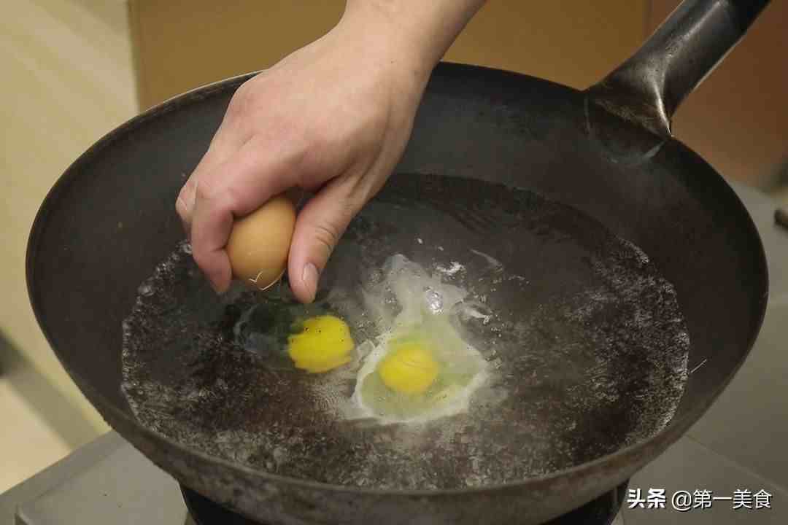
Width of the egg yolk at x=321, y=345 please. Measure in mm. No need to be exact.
37 mm
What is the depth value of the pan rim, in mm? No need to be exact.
552 mm
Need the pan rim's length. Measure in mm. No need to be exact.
332 mm
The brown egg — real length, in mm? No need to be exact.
53 mm
